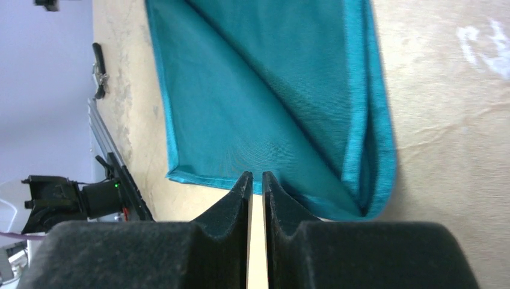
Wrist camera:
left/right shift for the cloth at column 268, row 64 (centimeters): 0.7 to the right
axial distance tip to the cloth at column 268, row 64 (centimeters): 6.8
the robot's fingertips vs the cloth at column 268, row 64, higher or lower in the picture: lower
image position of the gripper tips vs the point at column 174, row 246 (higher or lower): higher
